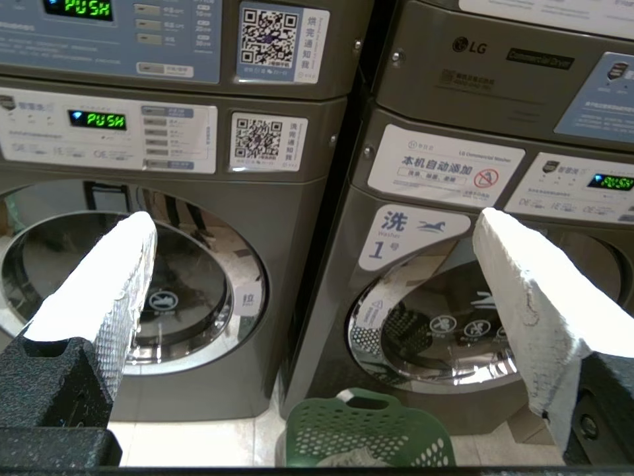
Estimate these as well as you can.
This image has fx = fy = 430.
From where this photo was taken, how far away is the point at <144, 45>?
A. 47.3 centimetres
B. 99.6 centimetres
A.

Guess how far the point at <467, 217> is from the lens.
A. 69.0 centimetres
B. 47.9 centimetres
A.

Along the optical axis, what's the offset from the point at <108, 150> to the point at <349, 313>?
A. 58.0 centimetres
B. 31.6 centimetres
B.

